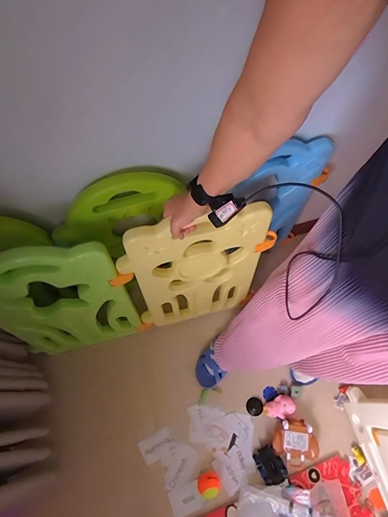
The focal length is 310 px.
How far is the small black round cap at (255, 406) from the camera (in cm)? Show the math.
Opposite edges: (254, 396), (254, 417)
Physical size ≈ 6.7 cm
Apparent size = 417 - 396 = 21 px
Depth = focal length * physical size / apparent size = 310 * 6.7 / 21 = 98.9 cm
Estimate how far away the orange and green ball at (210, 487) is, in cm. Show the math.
Opposite edges: (208, 471), (208, 500)
Physical size ≈ 8.7 cm
Apparent size = 500 - 471 = 29 px
Depth = focal length * physical size / apparent size = 310 * 8.7 / 29 = 93.0 cm
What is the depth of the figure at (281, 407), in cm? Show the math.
Opposite edges: (263, 407), (295, 407)
Physical size ≈ 10.5 cm
Apparent size = 295 - 263 = 32 px
Depth = focal length * physical size / apparent size = 310 * 10.5 / 32 = 101.7 cm
